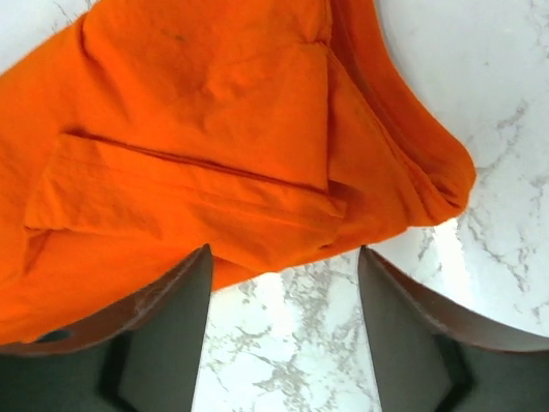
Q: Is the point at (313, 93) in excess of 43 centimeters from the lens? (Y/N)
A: N
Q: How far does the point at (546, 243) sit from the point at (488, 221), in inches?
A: about 1.2 inches
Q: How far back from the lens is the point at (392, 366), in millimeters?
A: about 101 millimeters
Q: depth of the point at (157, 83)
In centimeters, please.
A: about 20.6 centimeters
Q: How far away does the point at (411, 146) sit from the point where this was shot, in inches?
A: about 7.6 inches
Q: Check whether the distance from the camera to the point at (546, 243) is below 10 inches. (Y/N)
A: Y
